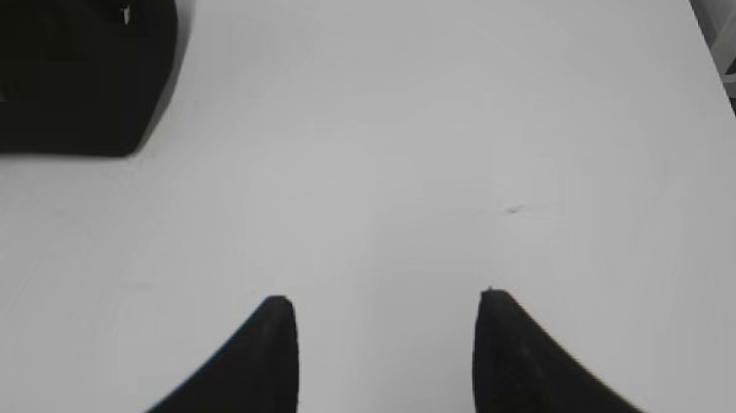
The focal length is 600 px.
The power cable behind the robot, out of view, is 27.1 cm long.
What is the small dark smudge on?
The pale grey surface
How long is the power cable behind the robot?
27.1 cm
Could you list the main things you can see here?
A pale tabletop, two dark gripper fingers, a black object, a small dark mark
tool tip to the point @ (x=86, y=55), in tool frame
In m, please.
left 0.173, up 0.011 and forward 0.270
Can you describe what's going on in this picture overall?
The camera looks down at a mostly bare, pale grey surface with a small dark mark on it. Two dark gripper fingers reach in from the bottom edge, and part of a black object shows in the top left corner. Nothing is being held between the fingers.
